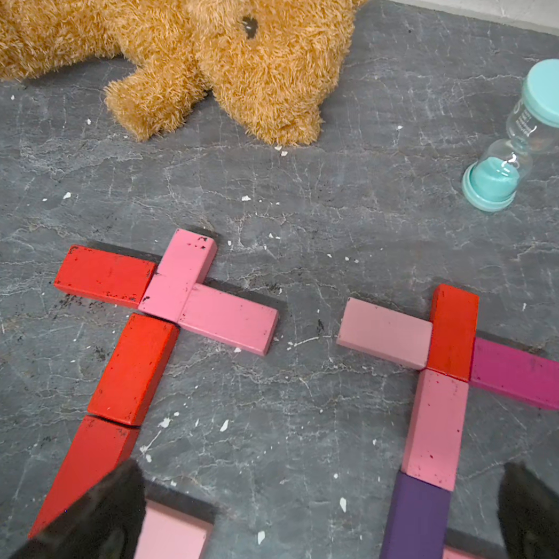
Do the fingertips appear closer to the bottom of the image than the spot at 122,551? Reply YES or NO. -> NO
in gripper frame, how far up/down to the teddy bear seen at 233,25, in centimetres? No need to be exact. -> Up 12 centimeters
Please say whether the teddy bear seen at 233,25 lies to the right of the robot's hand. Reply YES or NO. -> NO
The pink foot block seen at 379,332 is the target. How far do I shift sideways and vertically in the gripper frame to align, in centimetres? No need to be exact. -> Right 3 centimeters and down 5 centimeters
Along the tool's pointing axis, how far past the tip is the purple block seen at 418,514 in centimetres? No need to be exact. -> 6 centimeters
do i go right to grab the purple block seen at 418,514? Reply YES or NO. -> YES
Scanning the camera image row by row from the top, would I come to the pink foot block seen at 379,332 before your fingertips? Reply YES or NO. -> YES
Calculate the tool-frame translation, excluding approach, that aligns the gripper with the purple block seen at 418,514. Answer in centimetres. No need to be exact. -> Right 5 centimeters and down 12 centimeters
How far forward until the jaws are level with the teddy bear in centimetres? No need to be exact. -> 22 centimeters
